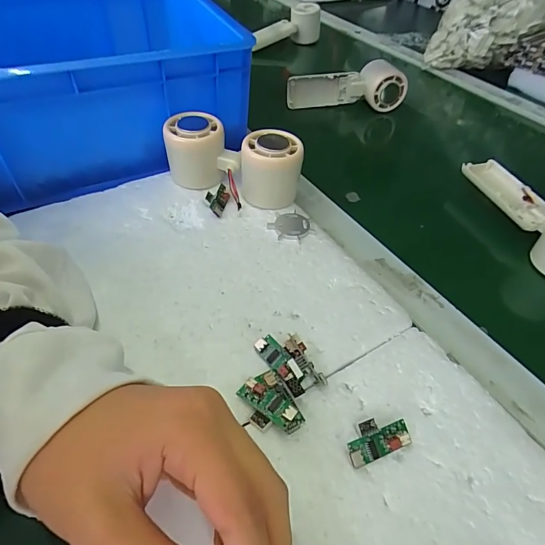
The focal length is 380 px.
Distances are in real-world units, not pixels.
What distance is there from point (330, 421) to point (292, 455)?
0.104 ft

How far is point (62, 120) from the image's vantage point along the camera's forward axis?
1.071 ft

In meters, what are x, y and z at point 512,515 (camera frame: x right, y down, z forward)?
(0.129, 0.131, 0.205)

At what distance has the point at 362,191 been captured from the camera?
979mm

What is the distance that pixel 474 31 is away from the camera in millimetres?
624

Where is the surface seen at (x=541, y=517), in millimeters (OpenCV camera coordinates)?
(145, 132, 205)

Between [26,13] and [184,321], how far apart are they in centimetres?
44.2

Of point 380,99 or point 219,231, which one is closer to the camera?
point 219,231

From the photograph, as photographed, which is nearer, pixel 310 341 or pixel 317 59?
pixel 310 341

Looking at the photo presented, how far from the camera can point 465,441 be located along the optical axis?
0.229 meters

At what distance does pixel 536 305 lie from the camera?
371 millimetres

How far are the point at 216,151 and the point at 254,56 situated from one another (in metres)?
0.428

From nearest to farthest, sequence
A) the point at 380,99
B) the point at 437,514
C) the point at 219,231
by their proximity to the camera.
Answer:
the point at 437,514
the point at 219,231
the point at 380,99

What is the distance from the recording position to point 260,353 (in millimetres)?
256

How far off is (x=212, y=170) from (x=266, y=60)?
17.35 inches

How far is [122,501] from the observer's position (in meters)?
0.145

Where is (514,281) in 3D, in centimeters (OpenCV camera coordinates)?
(24.0, 0.9, 37.8)

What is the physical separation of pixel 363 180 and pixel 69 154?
74.6cm

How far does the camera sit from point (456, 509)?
0.206 m

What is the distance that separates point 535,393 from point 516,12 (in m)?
0.629

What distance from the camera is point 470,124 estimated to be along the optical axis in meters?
0.721

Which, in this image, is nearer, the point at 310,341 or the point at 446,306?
the point at 310,341

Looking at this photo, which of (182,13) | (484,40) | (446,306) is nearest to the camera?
(446,306)
